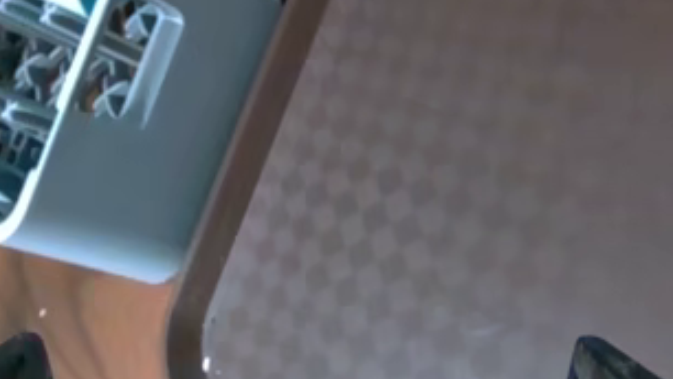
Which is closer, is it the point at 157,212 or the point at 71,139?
the point at 71,139

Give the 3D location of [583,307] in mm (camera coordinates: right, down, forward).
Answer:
(88, 41, 262)

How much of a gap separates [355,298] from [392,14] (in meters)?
0.134

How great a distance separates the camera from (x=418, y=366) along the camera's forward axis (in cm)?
29.4

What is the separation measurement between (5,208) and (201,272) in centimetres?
11.1

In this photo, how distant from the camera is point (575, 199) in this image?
0.892 feet

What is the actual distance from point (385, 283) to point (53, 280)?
24.6cm

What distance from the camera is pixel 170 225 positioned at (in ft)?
1.210

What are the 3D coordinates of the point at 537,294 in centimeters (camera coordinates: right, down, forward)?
(7.4, 3.8, 27.2)

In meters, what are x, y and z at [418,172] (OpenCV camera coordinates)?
(0.035, -0.008, 0.312)

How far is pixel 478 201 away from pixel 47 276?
11.64 inches

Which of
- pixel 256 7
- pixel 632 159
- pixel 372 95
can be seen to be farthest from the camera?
pixel 256 7

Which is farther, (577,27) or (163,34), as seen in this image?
(163,34)

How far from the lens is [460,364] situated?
0.284 m

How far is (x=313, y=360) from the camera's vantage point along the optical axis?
0.323m

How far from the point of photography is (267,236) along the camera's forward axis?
0.353 m

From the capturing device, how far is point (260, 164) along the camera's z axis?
0.365m

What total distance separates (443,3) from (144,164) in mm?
162

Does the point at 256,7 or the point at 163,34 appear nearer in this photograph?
the point at 163,34

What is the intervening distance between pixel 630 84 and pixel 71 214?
24.4 centimetres

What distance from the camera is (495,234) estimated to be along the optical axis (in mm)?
287

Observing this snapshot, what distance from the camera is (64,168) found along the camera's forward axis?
316 mm

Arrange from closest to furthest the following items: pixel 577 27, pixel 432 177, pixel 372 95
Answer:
pixel 577 27, pixel 432 177, pixel 372 95
